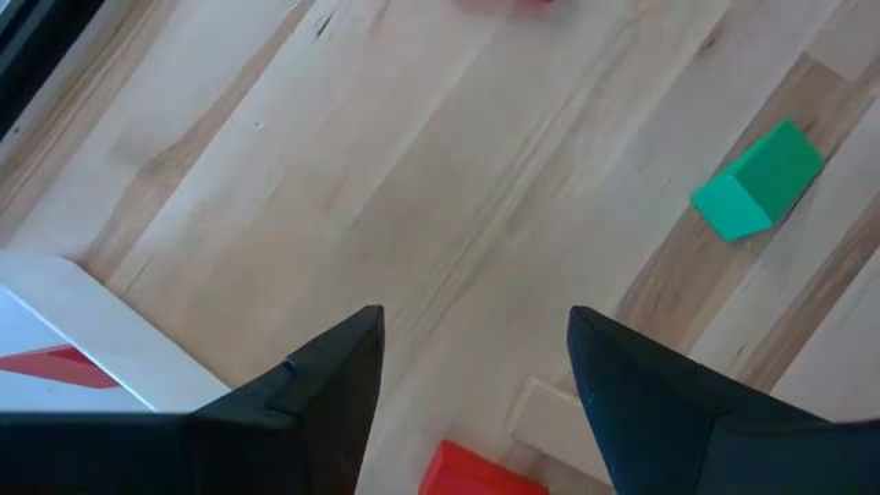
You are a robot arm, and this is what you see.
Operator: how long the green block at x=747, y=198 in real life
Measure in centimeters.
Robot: 6.4
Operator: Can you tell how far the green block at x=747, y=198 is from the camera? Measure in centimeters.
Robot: 20.5
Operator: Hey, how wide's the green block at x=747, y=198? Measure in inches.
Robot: 1.3
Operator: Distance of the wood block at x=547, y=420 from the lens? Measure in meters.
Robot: 0.227
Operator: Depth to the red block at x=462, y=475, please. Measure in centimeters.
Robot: 20.8
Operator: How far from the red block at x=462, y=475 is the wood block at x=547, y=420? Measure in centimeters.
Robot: 5.2
